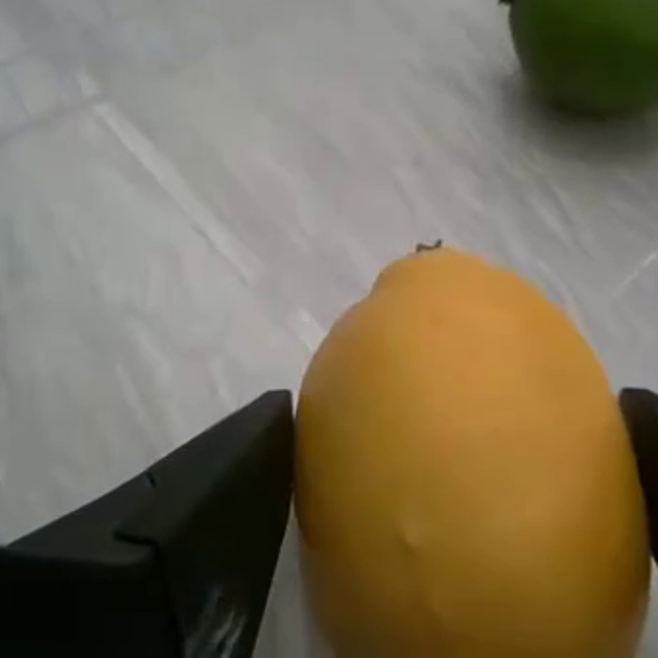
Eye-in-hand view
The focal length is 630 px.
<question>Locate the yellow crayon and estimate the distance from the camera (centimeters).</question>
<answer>Not found.</answer>
<question>Where in the image do you see the lemon, and how far from the camera (in centimeters)?</question>
<answer>(471, 467), 8.3 centimetres</answer>
